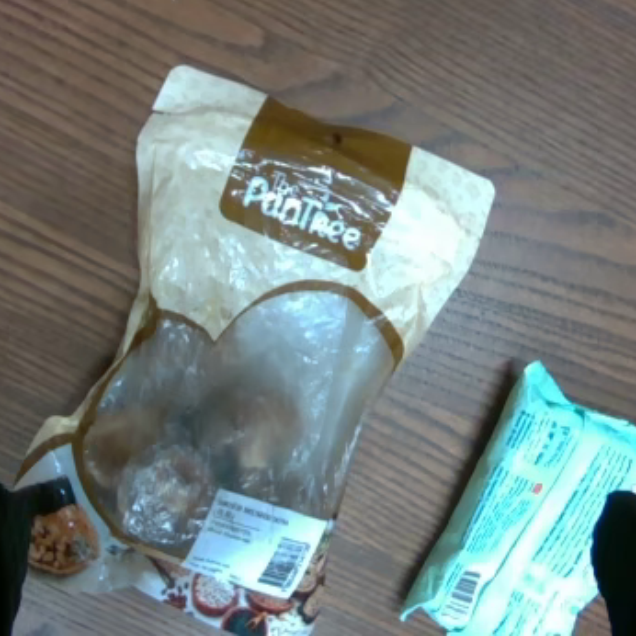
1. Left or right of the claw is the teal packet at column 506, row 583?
Right.
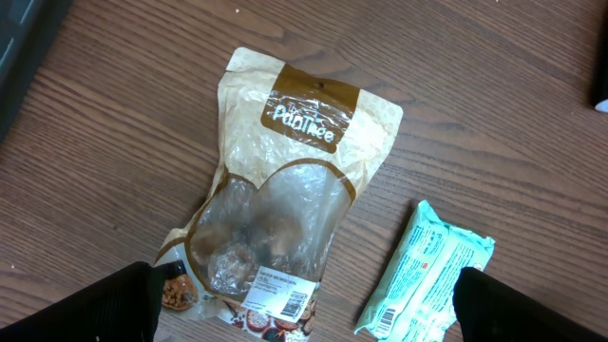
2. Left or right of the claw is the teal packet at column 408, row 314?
Right.
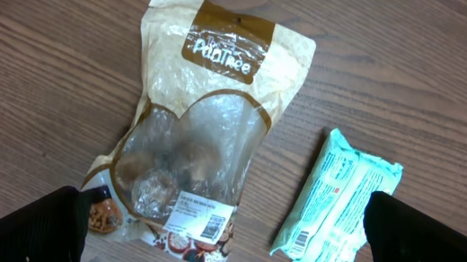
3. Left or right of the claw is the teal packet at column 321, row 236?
Right.
